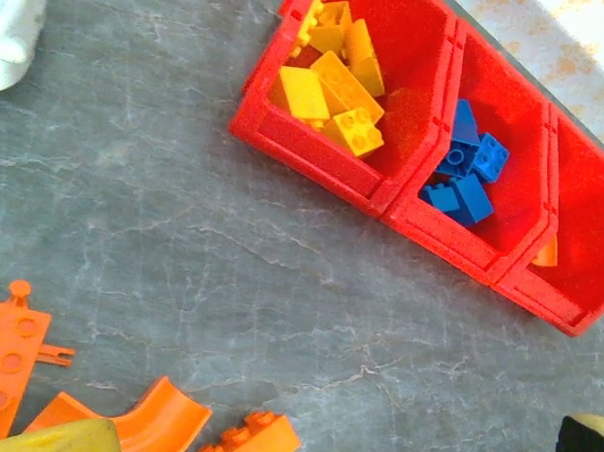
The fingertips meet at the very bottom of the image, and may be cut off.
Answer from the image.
Question: Identify whether the arch at (154, 432) is left or right of the gripper in the image.
[A] left
[B] right
Answer: [A] left

Question: Identify whether the bins at (313, 159) is left or right of the gripper in the image.
[A] right
[B] left
Answer: [B] left

Question: In the gripper's frame of reference, is the bins at (313, 159) up or down from the jaws' axis, and how much? No need to be exact.
Answer: 1 cm up

Question: how far till the fingertips are even with the bins at (313, 159)
[A] 103 cm
[B] 11 cm
[C] 23 cm
[D] 48 cm
Answer: [C] 23 cm

